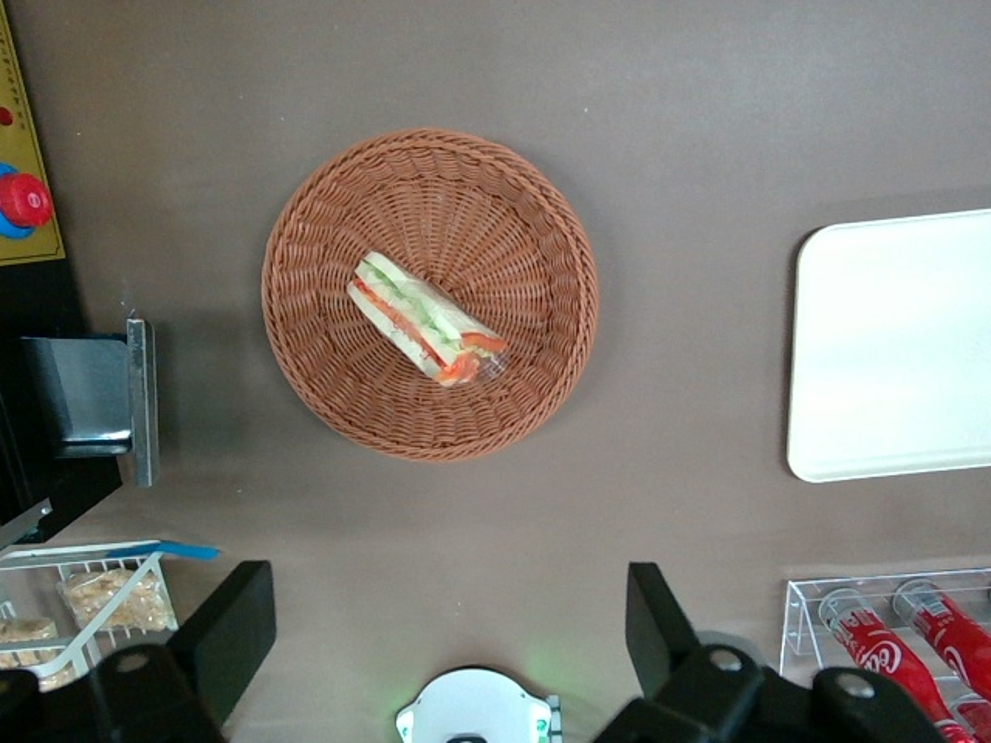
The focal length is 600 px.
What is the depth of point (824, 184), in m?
0.543
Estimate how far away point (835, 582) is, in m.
0.679
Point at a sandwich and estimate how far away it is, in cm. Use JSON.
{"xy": [445, 341], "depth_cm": 46.5}
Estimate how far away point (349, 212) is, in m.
0.538
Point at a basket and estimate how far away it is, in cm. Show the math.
Position in the image: (452, 205)
Edges: (262, 294), (596, 294)
Size in the image = 596 - 262 = 334 px
Real size ≈ 29.0 cm
Depth = focal length × real size / size in the image = 600 × 29.0 / 334 = 52.1 cm
